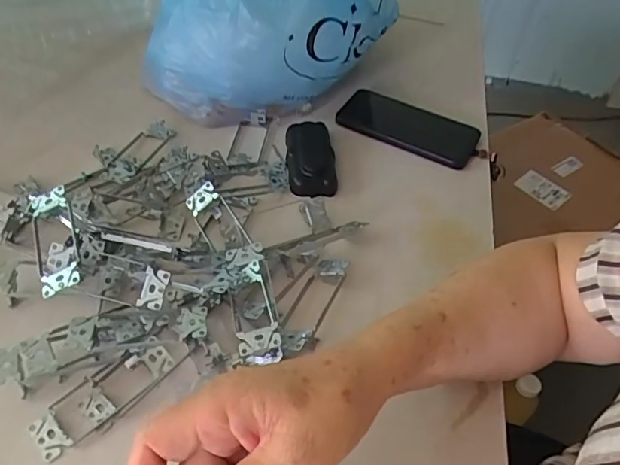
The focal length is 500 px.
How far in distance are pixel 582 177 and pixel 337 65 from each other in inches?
31.86

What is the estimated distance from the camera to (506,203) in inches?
41.56

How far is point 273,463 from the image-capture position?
0.24 metres

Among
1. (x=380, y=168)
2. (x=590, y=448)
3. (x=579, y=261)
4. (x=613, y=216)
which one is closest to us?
(x=590, y=448)

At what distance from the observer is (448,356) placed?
33.2 cm

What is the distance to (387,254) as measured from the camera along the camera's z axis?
0.48 meters

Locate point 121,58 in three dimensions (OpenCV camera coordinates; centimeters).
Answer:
(-23.1, -21.3, 60.6)

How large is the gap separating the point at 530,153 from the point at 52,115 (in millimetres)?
990

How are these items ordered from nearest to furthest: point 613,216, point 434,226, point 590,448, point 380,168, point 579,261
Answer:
point 590,448, point 579,261, point 434,226, point 380,168, point 613,216

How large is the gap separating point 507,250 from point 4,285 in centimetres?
40.9

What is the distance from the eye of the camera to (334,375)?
0.885ft

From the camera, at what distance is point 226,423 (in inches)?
9.89

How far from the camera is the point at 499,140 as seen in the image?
3.723 ft

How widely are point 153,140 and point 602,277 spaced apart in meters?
0.47

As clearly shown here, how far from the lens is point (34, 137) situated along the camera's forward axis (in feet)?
1.85

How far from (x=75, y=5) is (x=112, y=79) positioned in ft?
0.29

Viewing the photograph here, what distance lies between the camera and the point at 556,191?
109.1 cm

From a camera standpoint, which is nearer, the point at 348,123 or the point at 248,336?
the point at 248,336

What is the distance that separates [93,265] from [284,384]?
0.26 m

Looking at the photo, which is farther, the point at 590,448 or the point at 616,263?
the point at 616,263

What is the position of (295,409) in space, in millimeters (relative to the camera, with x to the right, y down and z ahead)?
(-7, 90, 252)

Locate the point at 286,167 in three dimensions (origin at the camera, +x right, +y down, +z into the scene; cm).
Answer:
(-2.6, -7.3, 55.2)

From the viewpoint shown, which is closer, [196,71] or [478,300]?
[478,300]
